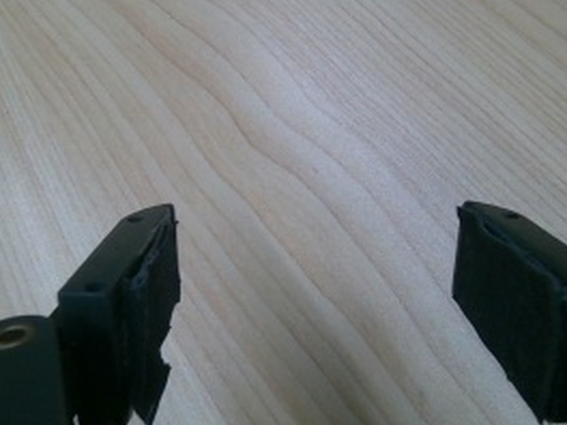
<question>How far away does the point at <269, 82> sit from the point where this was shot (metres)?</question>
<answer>0.171 m or so.</answer>
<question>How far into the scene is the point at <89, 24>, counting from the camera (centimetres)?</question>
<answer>18.6 cm or so.</answer>
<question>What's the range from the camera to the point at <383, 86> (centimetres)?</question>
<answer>The camera is 16.8 cm from the point at <383, 86>.</answer>
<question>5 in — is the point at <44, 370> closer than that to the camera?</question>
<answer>Yes.</answer>
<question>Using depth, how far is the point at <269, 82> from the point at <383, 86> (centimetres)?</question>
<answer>Approximately 4.1 cm.</answer>
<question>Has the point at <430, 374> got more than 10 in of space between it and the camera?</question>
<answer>No.</answer>
